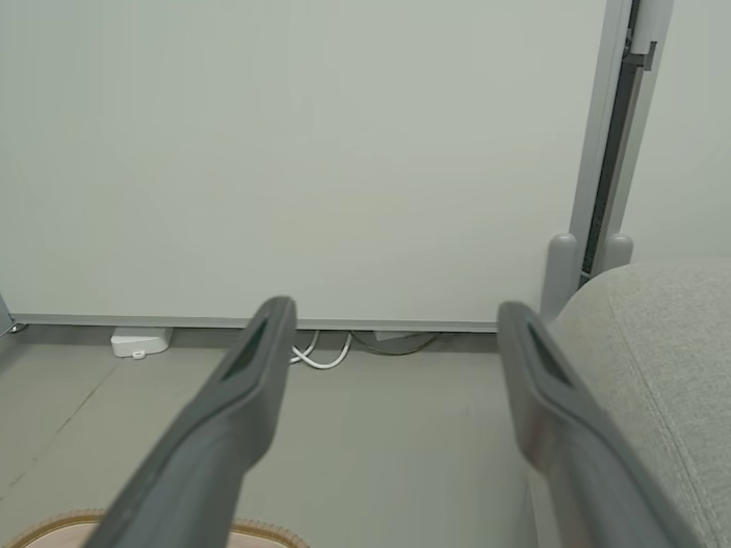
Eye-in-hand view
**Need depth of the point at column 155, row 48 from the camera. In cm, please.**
66.7 cm

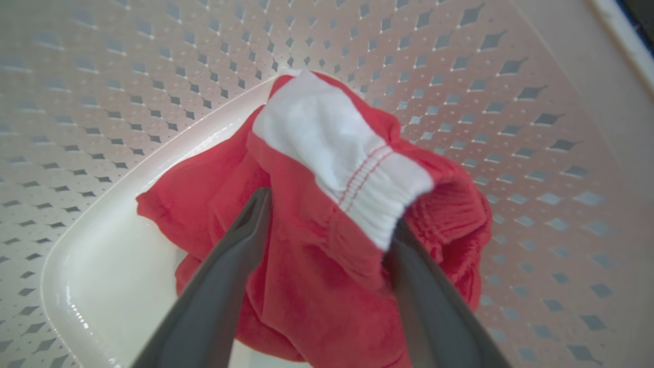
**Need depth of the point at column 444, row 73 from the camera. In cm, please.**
11.5 cm

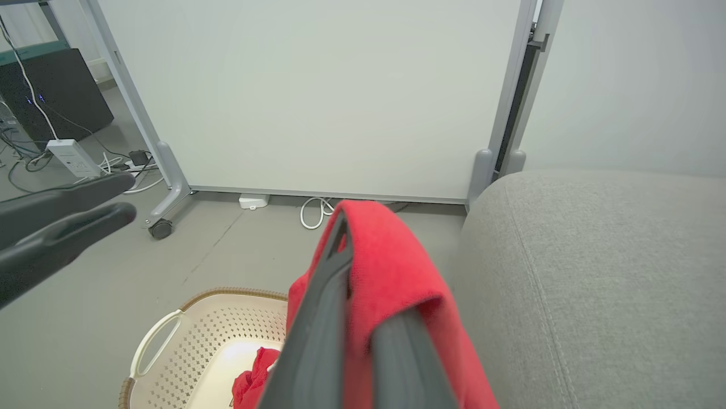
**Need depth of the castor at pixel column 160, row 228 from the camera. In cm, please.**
83.8 cm

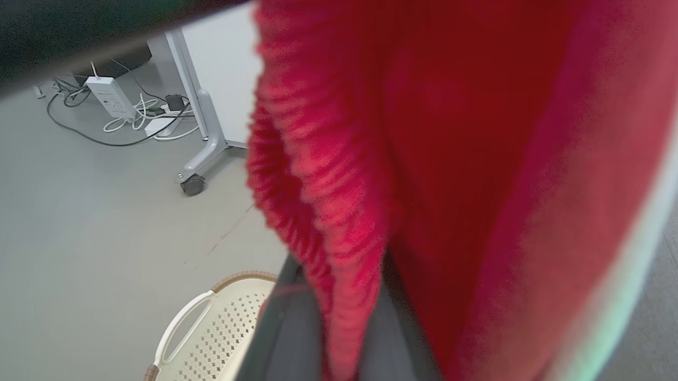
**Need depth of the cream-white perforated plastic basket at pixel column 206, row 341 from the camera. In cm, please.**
48.6 cm

